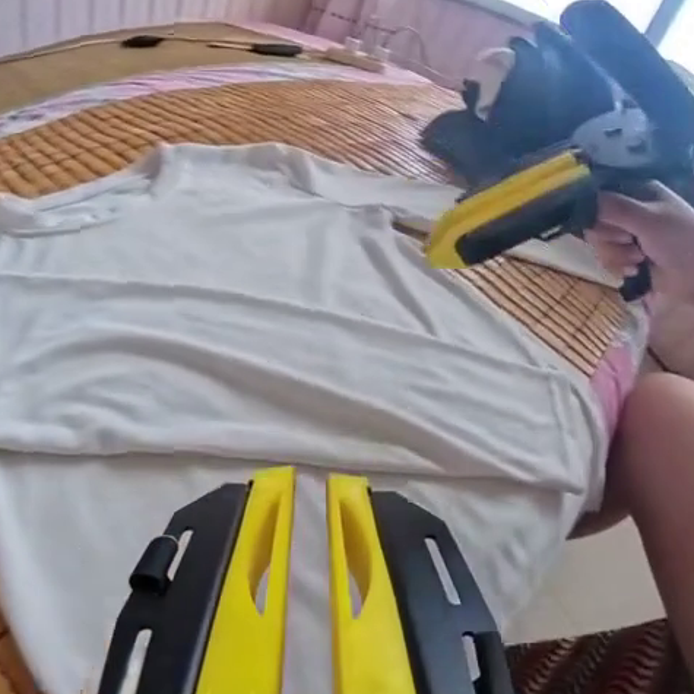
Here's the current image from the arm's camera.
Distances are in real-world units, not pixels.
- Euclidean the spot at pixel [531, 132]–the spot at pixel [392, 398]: 66.1 centimeters
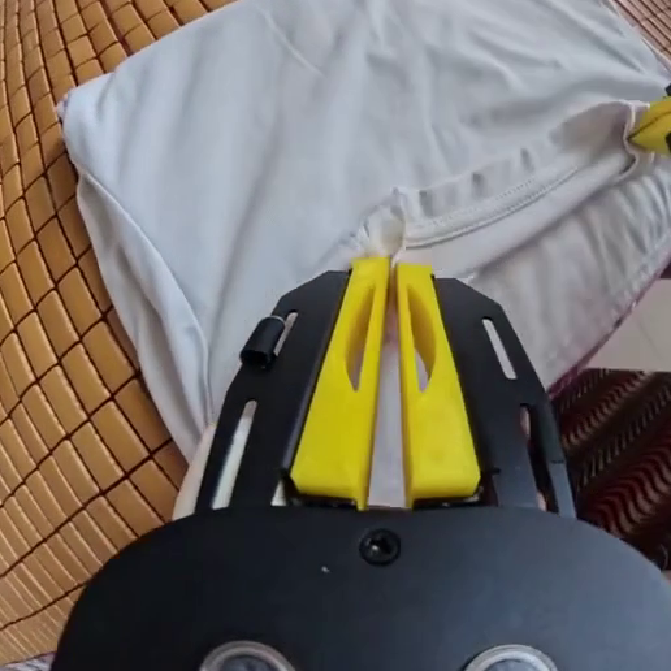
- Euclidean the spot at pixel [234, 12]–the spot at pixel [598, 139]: 31.9 centimeters
